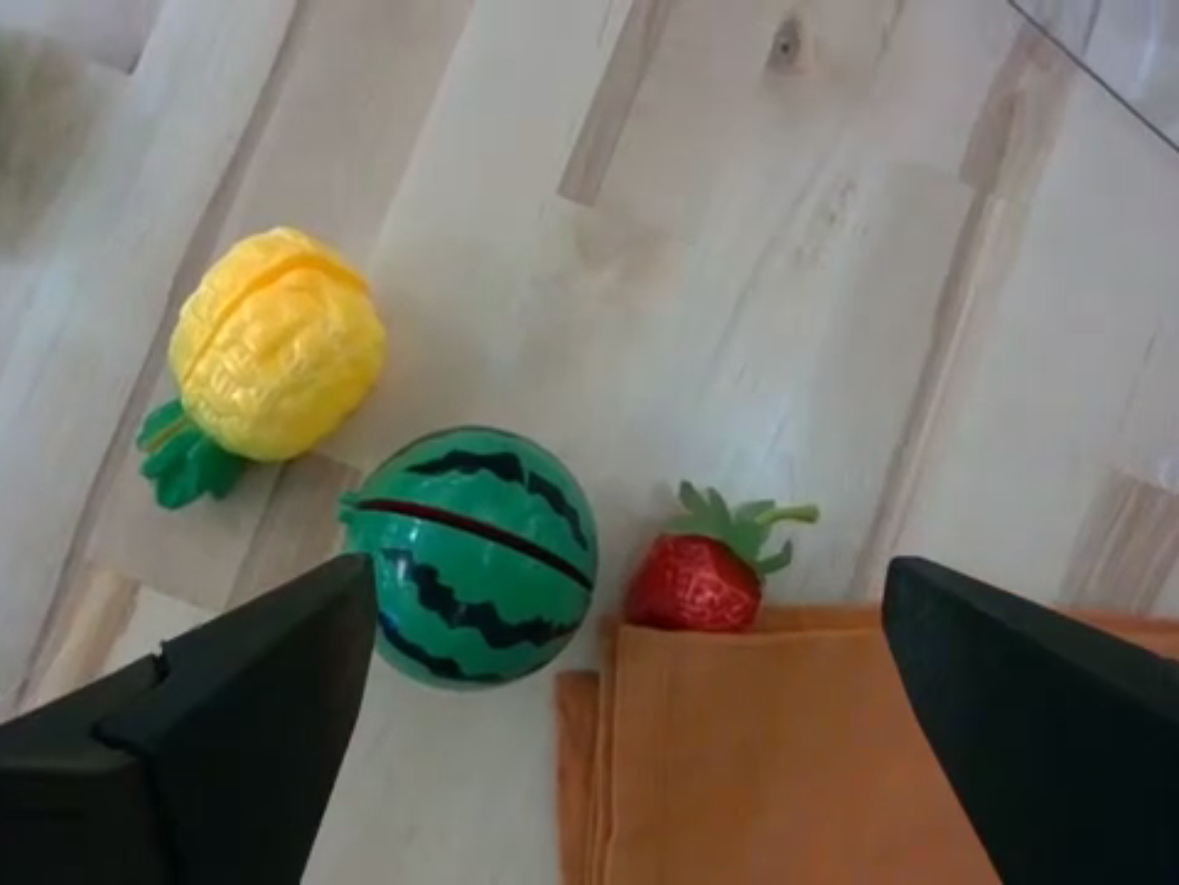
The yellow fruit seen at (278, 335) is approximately 4.5cm in width.
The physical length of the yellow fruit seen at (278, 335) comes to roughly 7.4cm.
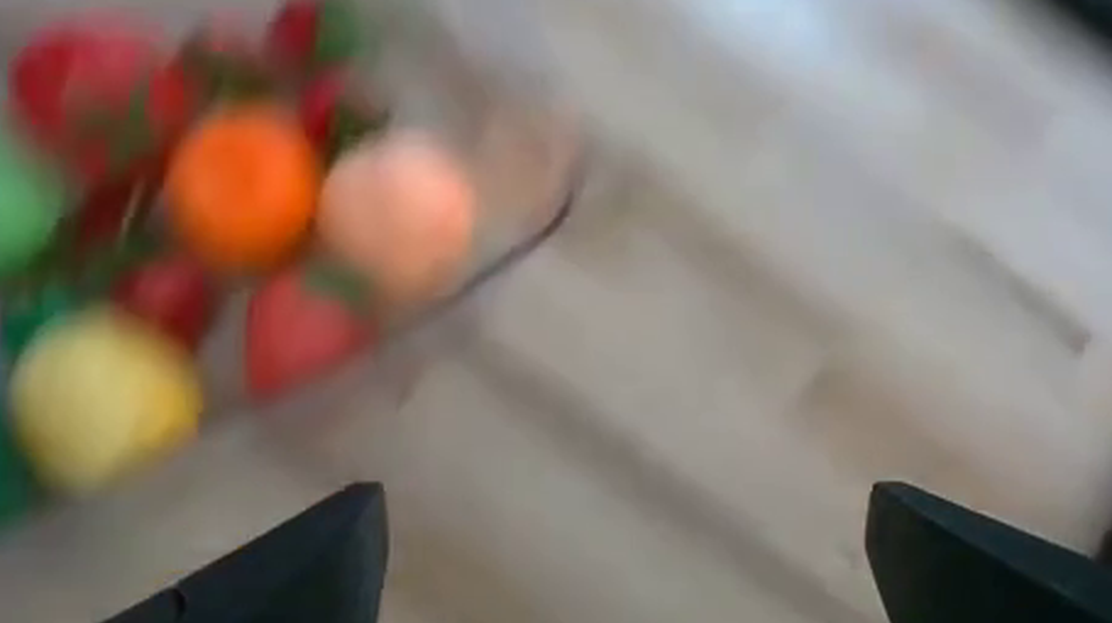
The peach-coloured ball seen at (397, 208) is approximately 5.5cm in width.
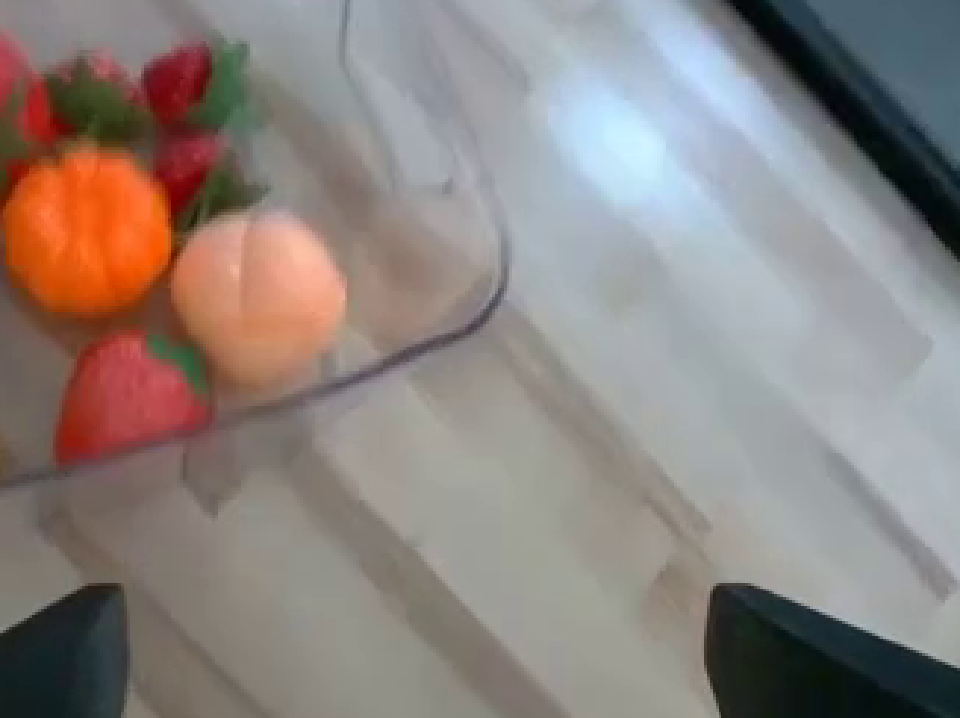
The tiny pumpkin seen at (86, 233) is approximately 5.0cm in width.
